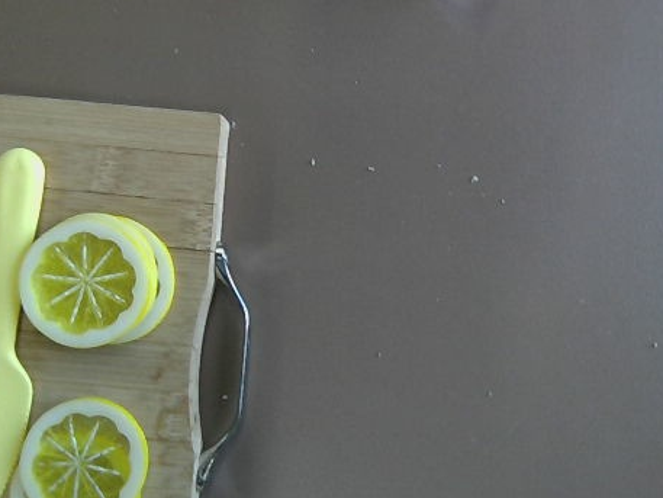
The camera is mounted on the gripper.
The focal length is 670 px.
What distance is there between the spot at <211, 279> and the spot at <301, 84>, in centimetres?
10.6 centimetres
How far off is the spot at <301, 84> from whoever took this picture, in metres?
0.337 metres
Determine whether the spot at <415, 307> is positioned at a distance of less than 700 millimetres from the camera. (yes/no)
yes
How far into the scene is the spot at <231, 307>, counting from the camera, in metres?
0.333 metres
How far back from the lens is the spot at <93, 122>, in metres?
0.321 metres
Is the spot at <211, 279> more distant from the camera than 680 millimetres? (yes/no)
no
